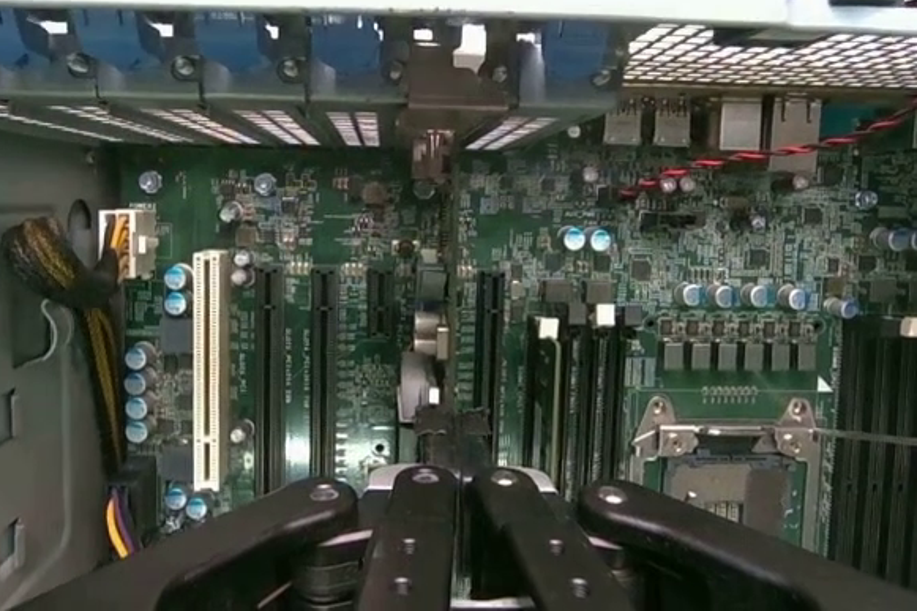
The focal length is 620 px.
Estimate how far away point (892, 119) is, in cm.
22.0
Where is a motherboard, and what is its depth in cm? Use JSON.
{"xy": [649, 338], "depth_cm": 23.7}
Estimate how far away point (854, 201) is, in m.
0.238
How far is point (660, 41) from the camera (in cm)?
15.2
